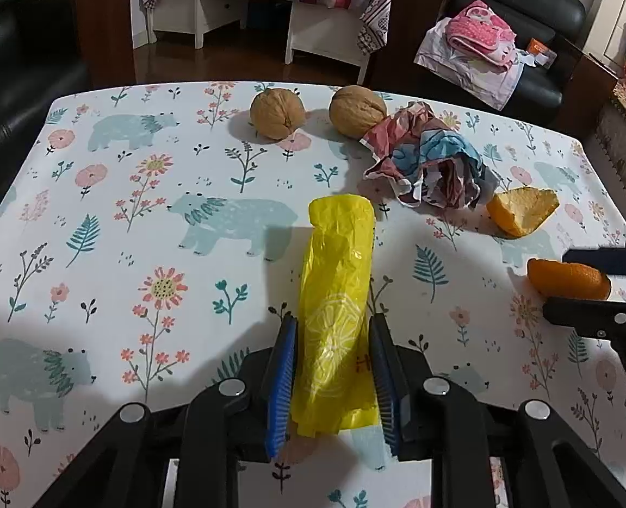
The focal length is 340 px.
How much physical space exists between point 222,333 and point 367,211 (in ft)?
0.255

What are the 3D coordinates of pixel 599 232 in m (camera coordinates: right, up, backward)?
(0.241, 0.015, -0.207)

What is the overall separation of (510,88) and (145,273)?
1246 mm

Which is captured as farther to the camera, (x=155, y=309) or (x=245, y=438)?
(x=155, y=309)

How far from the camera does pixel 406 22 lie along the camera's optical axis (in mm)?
968

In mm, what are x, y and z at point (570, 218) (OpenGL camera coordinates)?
(205, 27, -209)

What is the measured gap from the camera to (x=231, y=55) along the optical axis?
1.399 metres

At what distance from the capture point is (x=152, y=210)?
161 mm

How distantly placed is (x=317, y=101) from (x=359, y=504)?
0.243 m

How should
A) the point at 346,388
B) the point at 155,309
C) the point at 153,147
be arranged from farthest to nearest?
the point at 153,147 → the point at 155,309 → the point at 346,388

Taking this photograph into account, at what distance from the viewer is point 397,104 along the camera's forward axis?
0.788 ft

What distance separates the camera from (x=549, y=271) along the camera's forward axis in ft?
0.497

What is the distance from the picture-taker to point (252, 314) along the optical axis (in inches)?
5.38

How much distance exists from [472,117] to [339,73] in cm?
131.1

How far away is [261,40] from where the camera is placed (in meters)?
1.538

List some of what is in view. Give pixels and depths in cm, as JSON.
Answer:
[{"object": "crumpled printed paper", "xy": [428, 161], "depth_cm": 15.7}, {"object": "floral tablecloth", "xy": [121, 254], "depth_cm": 14.3}, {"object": "yellow plastic wrapper", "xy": [336, 286], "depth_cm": 11.5}]

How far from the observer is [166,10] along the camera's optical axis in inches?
51.01

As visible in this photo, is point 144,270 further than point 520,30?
No
